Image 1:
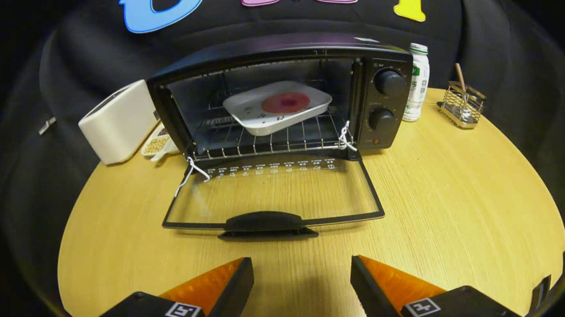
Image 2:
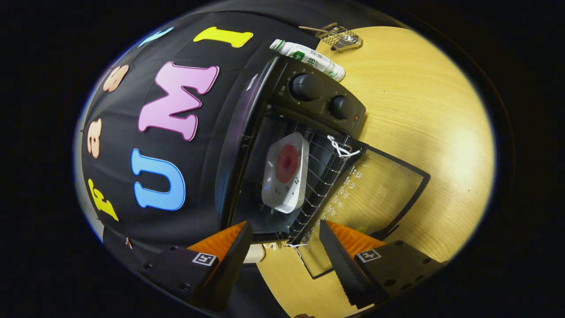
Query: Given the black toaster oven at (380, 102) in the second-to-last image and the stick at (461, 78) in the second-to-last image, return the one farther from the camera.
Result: That's the stick.
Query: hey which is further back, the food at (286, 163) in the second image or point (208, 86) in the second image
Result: Point (208, 86) in the second image is the more distant one.
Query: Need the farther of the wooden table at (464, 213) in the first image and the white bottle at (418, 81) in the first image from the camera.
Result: Probably the white bottle.
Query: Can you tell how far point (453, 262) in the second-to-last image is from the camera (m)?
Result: The camera is 0.161 m from point (453, 262) in the second-to-last image.
